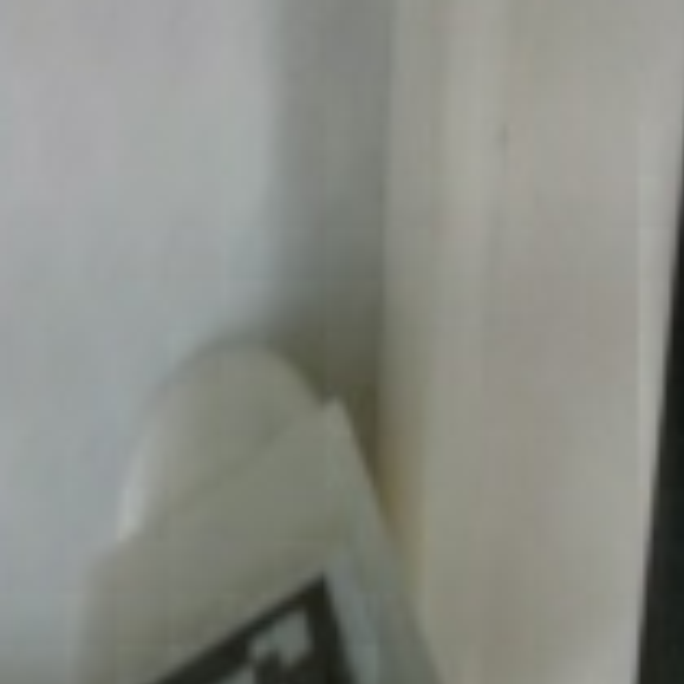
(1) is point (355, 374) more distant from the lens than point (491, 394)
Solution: Yes.
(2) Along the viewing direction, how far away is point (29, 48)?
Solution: 12.6 cm.
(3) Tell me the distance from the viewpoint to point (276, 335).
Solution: 13.6 cm.
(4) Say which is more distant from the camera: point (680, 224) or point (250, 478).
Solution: Point (680, 224).
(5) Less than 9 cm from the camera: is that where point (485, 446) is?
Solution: No.
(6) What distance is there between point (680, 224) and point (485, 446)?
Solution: 4.5 cm.
